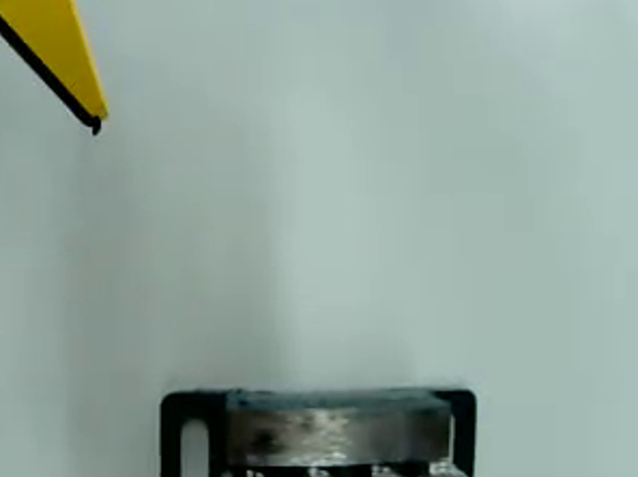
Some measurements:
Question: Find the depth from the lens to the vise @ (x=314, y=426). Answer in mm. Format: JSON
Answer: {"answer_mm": 140}

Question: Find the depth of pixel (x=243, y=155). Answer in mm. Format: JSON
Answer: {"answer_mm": 209}

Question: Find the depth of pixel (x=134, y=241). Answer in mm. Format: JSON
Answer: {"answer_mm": 191}

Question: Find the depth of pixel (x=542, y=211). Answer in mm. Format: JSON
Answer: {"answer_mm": 226}

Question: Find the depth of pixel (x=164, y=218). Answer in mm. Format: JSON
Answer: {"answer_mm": 196}

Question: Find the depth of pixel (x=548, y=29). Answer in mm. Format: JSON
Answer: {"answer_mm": 270}

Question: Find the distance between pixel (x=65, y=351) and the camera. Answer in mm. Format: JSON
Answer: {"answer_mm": 174}

